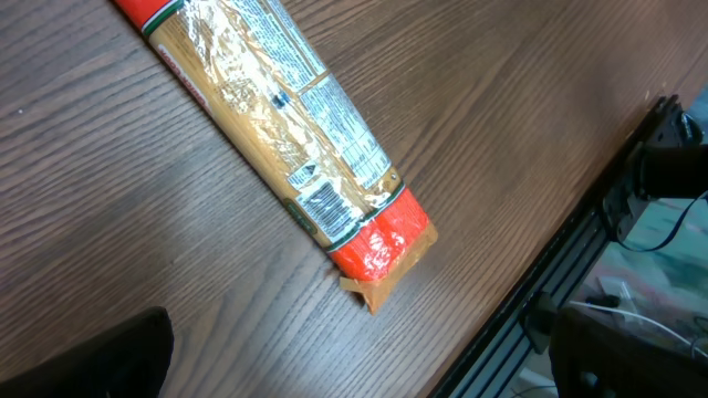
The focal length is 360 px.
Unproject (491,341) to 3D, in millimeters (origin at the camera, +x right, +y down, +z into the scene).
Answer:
(133, 137, 347)

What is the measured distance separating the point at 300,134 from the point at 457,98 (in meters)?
0.175

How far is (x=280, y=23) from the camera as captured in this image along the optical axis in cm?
22.7

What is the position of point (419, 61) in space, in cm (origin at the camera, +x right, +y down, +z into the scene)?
(5.7, -12.3, 31.8)

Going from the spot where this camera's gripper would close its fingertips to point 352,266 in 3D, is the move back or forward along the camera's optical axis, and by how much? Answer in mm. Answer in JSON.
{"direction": "forward", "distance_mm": 175}

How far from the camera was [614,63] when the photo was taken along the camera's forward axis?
0.456m

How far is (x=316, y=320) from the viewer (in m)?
0.282

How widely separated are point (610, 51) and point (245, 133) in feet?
1.558

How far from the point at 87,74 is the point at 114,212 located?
3.27 inches

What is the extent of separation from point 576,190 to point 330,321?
0.338 metres

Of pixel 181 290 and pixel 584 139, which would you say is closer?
pixel 181 290

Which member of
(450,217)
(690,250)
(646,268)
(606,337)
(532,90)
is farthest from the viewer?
(646,268)

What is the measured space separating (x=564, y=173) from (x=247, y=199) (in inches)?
14.22

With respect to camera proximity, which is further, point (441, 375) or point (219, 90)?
point (441, 375)

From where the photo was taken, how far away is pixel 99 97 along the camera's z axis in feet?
0.698

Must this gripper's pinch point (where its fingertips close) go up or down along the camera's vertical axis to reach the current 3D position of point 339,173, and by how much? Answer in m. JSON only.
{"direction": "up", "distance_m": 0.052}

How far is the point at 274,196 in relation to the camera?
0.263 m

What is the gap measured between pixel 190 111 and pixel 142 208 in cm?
7.0

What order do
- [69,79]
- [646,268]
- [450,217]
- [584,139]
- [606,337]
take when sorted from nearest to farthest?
1. [606,337]
2. [69,79]
3. [450,217]
4. [584,139]
5. [646,268]

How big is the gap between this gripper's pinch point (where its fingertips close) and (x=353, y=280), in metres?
0.183

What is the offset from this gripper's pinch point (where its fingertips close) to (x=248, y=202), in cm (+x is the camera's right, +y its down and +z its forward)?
(-7.4, -3.1, 15.9)

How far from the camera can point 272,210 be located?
26.3cm

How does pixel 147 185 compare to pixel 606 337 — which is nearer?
pixel 606 337

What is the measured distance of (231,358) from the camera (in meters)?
0.254

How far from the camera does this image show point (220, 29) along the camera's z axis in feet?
0.696

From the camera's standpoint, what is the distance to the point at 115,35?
0.707 ft

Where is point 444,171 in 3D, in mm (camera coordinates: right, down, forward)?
(83, -26, 335)
